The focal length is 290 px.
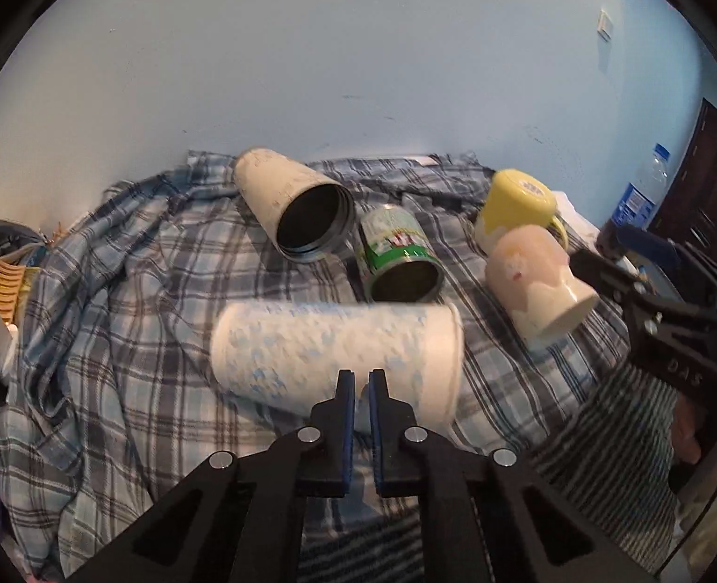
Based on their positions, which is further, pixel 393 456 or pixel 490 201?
pixel 490 201

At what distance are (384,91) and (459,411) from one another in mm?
455

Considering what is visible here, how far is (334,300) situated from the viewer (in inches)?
9.65

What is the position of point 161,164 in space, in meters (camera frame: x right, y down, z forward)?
(-0.293, -0.192, 0.324)

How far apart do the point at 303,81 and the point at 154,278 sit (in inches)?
12.91

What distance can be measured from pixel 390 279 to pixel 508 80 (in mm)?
546

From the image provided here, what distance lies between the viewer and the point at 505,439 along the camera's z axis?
0.568 feet

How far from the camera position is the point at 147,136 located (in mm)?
281

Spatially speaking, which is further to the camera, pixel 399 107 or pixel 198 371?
pixel 399 107

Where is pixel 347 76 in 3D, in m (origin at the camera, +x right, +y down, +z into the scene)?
(-0.018, -0.323, 0.344)

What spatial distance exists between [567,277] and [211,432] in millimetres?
288

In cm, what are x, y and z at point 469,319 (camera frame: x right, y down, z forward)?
(10.1, 2.5, 24.6)

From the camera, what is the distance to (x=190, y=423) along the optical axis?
16.3 centimetres

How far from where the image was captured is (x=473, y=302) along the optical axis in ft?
0.861

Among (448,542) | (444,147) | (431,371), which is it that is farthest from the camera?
(444,147)

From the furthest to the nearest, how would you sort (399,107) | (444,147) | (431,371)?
(444,147) → (399,107) → (431,371)

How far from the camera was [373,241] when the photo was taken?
0.719ft

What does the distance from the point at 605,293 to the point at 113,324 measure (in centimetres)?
37.9

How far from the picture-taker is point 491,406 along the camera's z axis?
194 millimetres

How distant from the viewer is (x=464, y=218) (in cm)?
33.0

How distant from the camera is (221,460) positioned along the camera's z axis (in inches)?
2.40

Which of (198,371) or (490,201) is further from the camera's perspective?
(490,201)

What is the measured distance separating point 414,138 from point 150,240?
457 millimetres
